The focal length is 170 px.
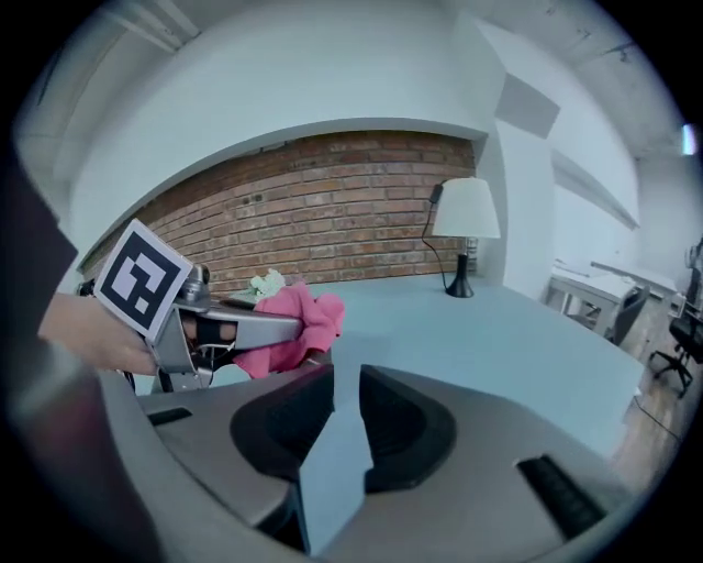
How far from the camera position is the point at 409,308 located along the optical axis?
0.46 m

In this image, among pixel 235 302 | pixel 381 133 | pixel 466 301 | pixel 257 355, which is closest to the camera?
pixel 257 355

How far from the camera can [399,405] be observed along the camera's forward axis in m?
0.07

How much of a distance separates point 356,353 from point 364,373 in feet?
0.73

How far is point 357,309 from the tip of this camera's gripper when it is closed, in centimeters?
38.2

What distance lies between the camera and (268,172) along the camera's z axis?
63.1 cm

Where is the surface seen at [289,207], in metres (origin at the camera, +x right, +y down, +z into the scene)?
(-0.281, -0.327, 0.681)

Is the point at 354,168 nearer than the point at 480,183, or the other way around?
the point at 480,183

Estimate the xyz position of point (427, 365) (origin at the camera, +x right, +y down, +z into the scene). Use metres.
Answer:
(0.129, 0.146, 0.251)

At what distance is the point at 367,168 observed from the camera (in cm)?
64.0

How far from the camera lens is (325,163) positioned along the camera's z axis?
0.63 m

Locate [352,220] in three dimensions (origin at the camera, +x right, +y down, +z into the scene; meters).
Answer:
(-0.001, -0.262, 0.703)

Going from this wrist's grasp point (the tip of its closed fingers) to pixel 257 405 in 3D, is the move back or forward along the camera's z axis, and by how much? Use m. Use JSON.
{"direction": "back", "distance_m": 0.054}

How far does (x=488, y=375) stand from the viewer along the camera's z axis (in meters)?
0.20

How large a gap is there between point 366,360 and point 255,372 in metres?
0.20

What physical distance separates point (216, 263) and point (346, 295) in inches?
28.86

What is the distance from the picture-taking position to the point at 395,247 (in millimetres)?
734

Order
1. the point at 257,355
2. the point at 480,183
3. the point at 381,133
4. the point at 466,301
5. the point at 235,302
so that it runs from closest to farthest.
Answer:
the point at 257,355 → the point at 235,302 → the point at 480,183 → the point at 466,301 → the point at 381,133

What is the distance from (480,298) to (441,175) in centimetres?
57.4

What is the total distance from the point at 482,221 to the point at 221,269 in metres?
1.13

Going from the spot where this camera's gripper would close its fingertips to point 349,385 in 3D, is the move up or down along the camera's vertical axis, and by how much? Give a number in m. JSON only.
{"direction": "down", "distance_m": 0.111}

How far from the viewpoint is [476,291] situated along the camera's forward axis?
509 mm

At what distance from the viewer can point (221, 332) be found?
0.11m

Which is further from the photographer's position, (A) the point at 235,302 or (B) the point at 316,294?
(B) the point at 316,294

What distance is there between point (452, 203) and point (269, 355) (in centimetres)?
53.8

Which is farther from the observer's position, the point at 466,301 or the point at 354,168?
the point at 354,168

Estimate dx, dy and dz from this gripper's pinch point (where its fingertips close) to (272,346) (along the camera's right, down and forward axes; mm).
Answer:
(-74, 15, 47)
